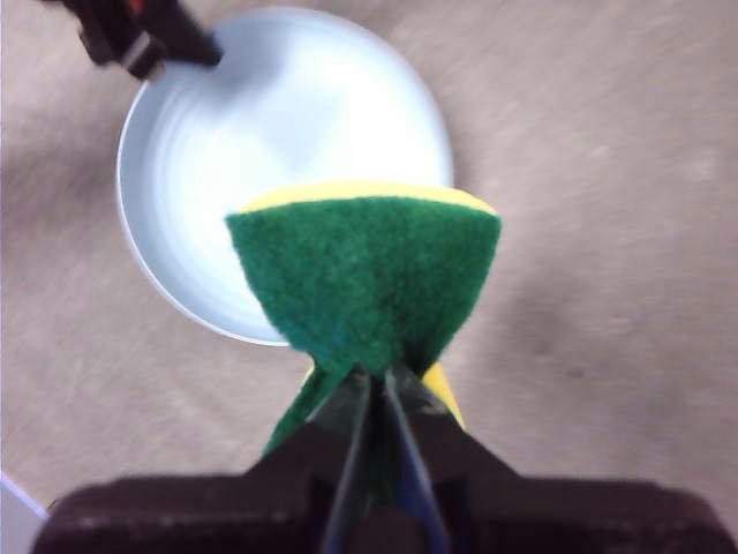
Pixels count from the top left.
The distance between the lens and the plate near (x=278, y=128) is 39 centimetres.
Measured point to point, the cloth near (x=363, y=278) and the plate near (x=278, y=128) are 29 centimetres apart.
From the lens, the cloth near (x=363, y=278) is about 13 centimetres away.
